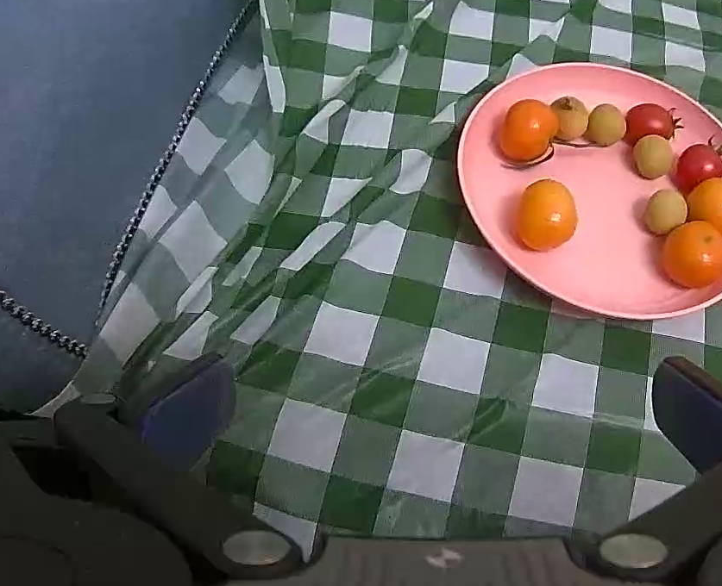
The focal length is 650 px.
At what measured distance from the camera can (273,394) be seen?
32.2cm

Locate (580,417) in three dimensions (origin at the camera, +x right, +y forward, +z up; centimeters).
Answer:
(11.0, 31.2, -6.6)

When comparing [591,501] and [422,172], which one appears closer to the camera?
[591,501]

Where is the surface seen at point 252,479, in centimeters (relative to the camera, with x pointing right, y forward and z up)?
(-5.5, 30.6, -9.3)

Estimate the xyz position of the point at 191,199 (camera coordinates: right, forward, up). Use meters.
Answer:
(-0.094, 0.340, 0.049)

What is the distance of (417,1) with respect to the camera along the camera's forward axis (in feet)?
1.52

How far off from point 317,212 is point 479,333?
118 millimetres

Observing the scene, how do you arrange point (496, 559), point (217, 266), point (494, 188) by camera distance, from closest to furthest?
1. point (496, 559)
2. point (217, 266)
3. point (494, 188)

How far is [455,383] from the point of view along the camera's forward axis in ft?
1.07

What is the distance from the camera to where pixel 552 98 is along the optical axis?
0.40 metres

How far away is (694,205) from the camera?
341 millimetres

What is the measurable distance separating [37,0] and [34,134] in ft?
0.25

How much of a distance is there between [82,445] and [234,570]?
3.6 cm

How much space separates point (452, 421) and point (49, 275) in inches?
8.04

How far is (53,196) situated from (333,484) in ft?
0.61

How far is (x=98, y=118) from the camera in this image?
0.29m

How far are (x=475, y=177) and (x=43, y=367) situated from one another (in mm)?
261

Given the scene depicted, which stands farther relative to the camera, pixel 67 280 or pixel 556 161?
pixel 556 161

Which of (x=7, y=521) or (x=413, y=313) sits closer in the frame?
(x=7, y=521)

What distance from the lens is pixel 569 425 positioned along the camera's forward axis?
311 mm

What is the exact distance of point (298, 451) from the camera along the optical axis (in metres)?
0.31

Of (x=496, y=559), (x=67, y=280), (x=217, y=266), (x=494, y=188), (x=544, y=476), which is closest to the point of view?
(x=496, y=559)

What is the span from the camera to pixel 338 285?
0.35m
